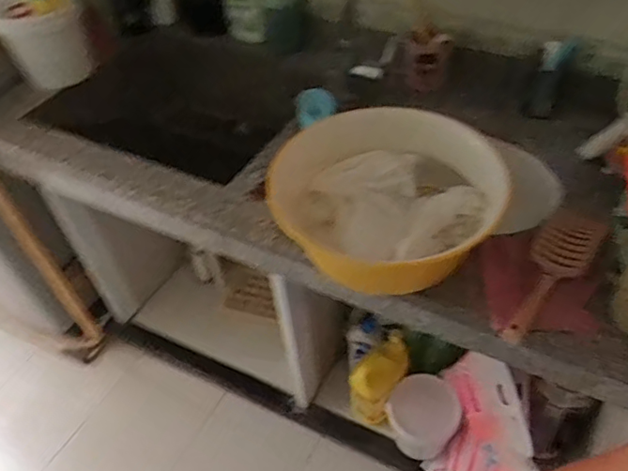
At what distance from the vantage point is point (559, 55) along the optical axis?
100.5cm

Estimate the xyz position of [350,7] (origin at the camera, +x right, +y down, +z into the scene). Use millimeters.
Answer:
(74, -454, 1092)

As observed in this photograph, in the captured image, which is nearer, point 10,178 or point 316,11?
point 316,11

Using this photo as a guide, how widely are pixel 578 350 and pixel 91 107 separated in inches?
53.59

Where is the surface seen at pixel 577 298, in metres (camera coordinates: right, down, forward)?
(0.361, 0.087, 0.731)

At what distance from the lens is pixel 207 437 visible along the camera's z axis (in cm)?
163.5

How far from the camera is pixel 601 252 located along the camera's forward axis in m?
0.750

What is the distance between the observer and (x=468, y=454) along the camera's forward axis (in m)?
1.205

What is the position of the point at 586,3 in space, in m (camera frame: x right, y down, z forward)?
(0.449, -0.383, 0.883)

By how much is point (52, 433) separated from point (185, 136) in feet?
3.113

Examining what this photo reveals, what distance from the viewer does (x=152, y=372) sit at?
172.2cm

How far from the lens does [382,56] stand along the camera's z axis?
1.088 metres

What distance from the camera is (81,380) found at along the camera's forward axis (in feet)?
5.774

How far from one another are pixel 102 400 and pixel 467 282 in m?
1.330

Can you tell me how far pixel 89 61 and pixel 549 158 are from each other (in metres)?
1.081

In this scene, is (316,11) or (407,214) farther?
(316,11)

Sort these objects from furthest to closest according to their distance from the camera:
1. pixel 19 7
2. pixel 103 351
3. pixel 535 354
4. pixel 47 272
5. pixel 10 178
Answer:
pixel 103 351 > pixel 47 272 > pixel 10 178 > pixel 19 7 > pixel 535 354

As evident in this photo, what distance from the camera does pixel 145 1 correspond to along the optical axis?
139.3 cm

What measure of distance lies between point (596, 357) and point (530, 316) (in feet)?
0.307

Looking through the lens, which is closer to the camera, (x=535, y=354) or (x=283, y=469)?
(x=535, y=354)

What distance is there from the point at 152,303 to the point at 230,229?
2.879 feet

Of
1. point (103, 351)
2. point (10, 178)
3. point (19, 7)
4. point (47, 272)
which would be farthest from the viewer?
point (103, 351)

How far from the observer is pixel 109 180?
3.301 ft
